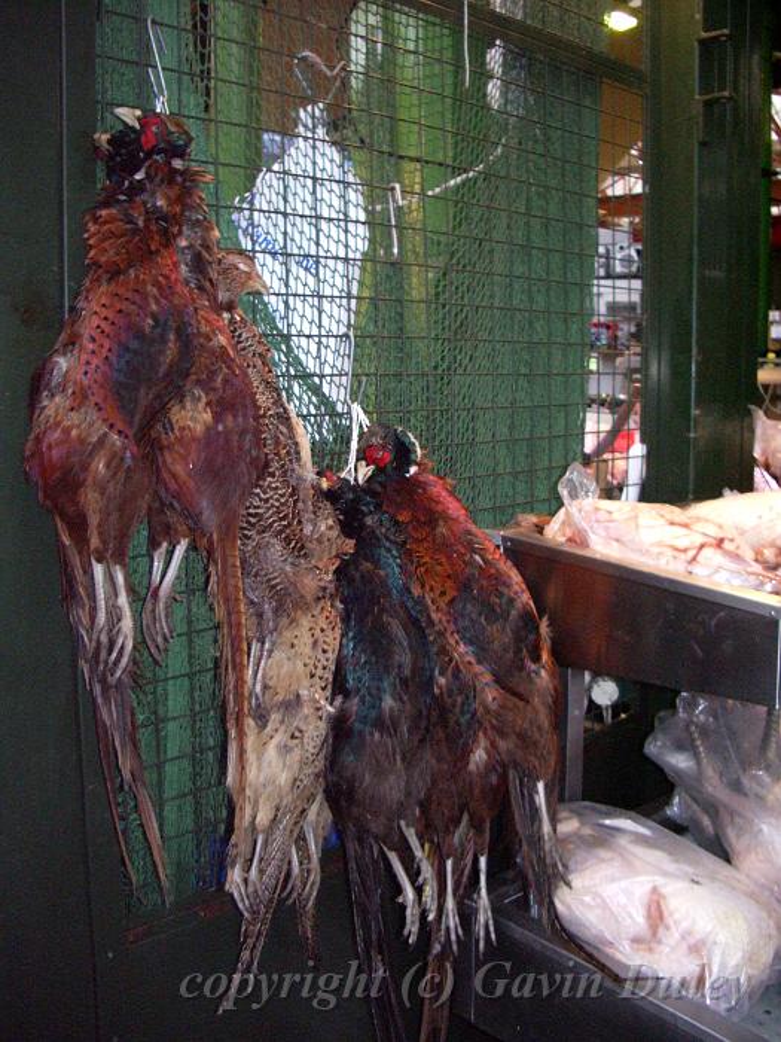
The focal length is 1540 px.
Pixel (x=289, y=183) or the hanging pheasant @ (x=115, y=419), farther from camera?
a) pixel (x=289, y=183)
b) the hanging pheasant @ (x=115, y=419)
a) pixel (x=289, y=183)
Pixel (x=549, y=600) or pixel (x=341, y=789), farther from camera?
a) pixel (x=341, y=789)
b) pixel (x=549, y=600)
b) pixel (x=549, y=600)
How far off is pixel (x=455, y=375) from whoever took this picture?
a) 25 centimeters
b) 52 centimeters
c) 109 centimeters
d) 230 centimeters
d) 230 centimeters
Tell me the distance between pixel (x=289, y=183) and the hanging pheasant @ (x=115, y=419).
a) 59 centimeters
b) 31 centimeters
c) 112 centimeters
a) 59 centimeters
